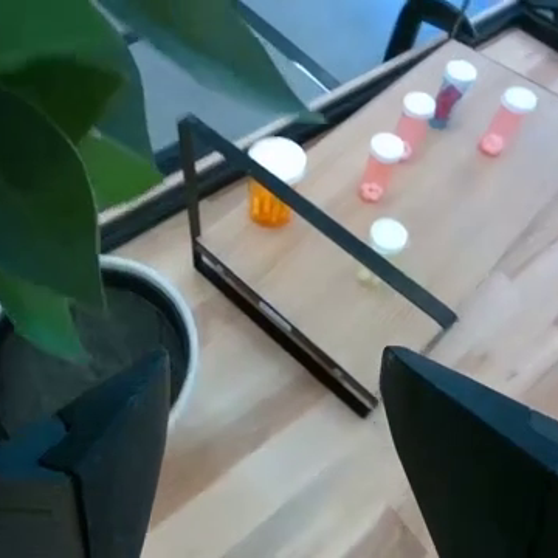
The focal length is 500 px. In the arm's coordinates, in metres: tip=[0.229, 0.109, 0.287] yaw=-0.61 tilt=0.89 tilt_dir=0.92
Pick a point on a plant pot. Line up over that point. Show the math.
Plant pot: at (148, 323)
Spot straight below the gripper: (226, 520)
Offset right in the picture ≈ -0.054 m
Offset up in the picture ≈ 0.101 m
Picture right, in the arm's axes = (cos(yaw), sin(yaw)) = (cos(-0.61), sin(-0.61)) = (0.820, -0.573)
Picture up, in the arm's axes = (-sin(yaw), cos(yaw)) = (0.573, 0.820)
Move = offset right × picture right + offset up × picture up = -0.054 × (0.820, -0.573) + 0.101 × (0.573, 0.820) = (0.014, 0.114) m
Target = tip + move = (0.229, 0.109) + (0.014, 0.114) = (0.243, 0.223) m
Distance to move = √(0.014² + 0.114²) = 0.115 m
Lined up before the move (within 0.02 m)? 0.115 ≥ 0.02, so no
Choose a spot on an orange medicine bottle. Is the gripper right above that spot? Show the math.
Orange medicine bottle: at (278, 154)
Spot straight below the gripper: (226, 520)
Offset right in the picture ≈ 0.036 m
Offset up in the picture ≈ 0.247 m
Picture right, in the arm's axes = (cos(yaw), sin(yaw)) = (cos(-0.61), sin(-0.61)) = (0.820, -0.573)
Picture up, in the arm's axes = (-sin(yaw), cos(yaw)) = (0.573, 0.820)
Move = offset right × picture right + offset up × picture up = 0.036 × (0.820, -0.573) + 0.247 × (0.573, 0.820) = (0.171, 0.182) m
Target = tip + move = (0.229, 0.109) + (0.171, 0.182) = (0.400, 0.291) m
Distance to move = √(0.171² + 0.182²) = 0.250 m
Lined up (within 0.02 m)? 0.250 ≥ 0.02, so no
